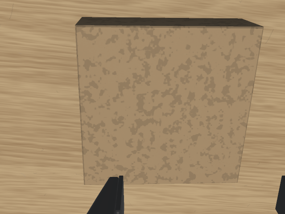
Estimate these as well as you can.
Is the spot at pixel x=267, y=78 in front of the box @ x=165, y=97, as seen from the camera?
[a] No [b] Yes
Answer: a
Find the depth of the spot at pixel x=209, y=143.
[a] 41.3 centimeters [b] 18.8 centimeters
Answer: b
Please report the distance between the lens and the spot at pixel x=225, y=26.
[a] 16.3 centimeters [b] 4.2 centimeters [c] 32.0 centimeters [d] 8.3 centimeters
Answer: a
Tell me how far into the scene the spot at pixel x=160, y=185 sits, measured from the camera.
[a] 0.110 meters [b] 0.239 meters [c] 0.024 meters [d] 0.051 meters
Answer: b
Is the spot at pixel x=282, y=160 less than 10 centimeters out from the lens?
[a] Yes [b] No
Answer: b
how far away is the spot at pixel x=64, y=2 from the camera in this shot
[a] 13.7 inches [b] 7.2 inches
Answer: b
